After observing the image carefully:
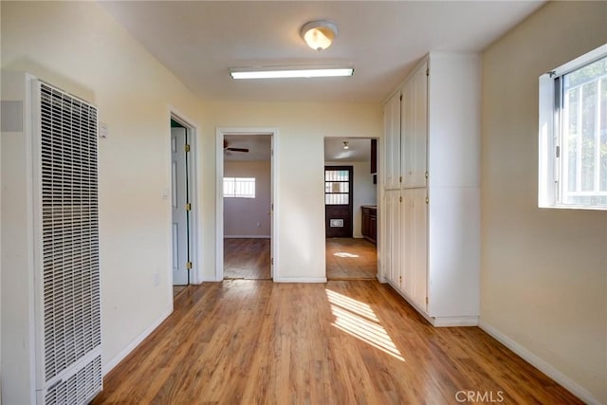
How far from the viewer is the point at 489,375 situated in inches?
69.8

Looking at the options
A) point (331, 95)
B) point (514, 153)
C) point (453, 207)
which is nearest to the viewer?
point (514, 153)

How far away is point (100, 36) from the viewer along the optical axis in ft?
5.88

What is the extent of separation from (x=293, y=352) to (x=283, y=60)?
250cm

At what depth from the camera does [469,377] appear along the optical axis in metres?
1.75

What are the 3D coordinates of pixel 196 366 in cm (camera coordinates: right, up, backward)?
(-74, -113, -186)

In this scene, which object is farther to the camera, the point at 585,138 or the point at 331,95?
the point at 331,95

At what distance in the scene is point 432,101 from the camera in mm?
2412

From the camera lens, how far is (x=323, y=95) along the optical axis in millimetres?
3406

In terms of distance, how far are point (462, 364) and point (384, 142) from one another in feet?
8.69

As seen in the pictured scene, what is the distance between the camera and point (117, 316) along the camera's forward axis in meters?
1.91

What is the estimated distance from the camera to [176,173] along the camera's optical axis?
3.55 m

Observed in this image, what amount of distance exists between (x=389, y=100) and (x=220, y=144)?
2.31 m

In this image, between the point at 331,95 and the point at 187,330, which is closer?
the point at 187,330

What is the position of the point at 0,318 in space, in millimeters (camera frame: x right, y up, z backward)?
(-1318, -503, -1175)

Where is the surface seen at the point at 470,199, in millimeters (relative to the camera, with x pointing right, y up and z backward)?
(1499, 25, -2420)

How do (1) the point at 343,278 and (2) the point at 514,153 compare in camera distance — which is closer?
(2) the point at 514,153

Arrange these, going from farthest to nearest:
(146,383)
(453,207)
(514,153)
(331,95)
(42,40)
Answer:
(331,95) > (453,207) > (514,153) > (146,383) > (42,40)

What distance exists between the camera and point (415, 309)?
9.14ft

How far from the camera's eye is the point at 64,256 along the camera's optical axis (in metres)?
1.33

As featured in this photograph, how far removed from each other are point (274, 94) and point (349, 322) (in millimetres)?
2746

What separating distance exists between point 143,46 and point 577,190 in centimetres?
334

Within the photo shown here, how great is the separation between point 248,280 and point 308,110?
2509 millimetres
